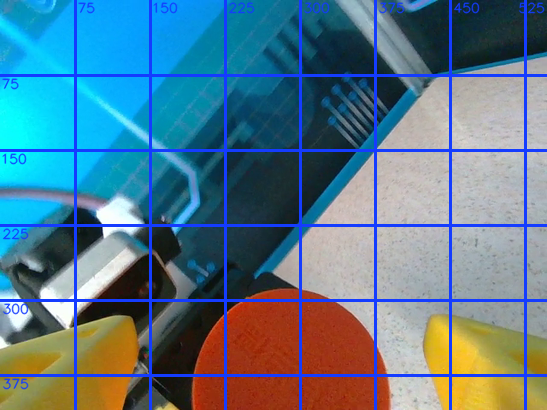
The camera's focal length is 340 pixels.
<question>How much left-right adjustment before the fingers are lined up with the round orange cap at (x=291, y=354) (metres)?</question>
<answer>0.003 m to the right</answer>
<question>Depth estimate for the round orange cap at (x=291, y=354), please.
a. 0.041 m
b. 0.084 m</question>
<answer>b. 0.084 m</answer>
